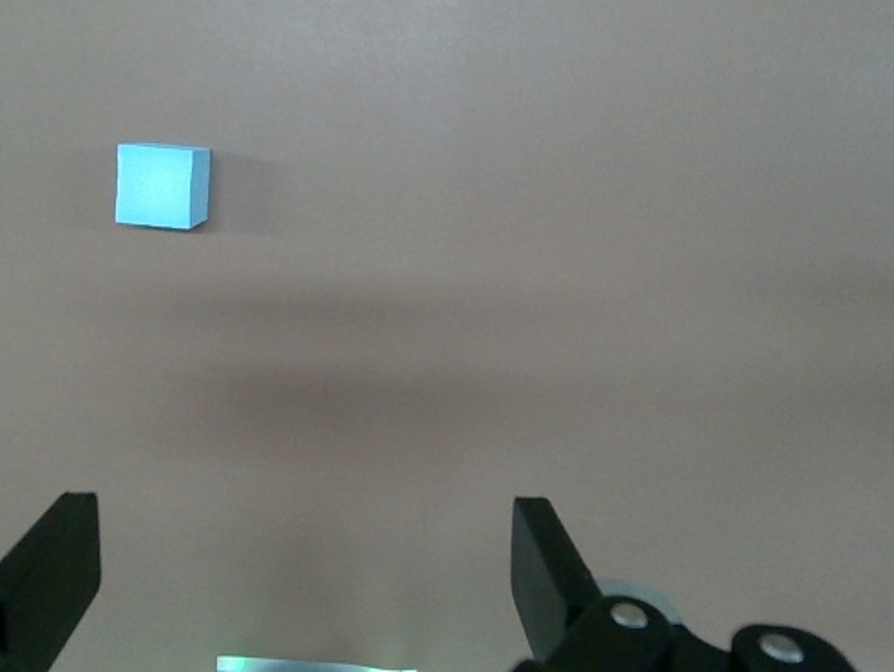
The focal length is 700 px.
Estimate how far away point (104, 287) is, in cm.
61.4
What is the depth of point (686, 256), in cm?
60.0
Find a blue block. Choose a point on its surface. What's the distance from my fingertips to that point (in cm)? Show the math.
Where the fingertips would meet: at (309, 510), depth ≈ 16.4 cm
Blue block: at (163, 182), depth ≈ 53.4 cm
Forward = object depth - fingertip depth = 53.4 - 16.4 = 37.0 cm
Right of the fingertips ≈ -13.4 cm
Down from the fingertips ≈ -11.0 cm
Total distance = √(forward² + right² + down²) = √(37.0² + (-13.4)² + (-11.0)²) = 40.9 cm
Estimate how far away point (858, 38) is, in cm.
56.5
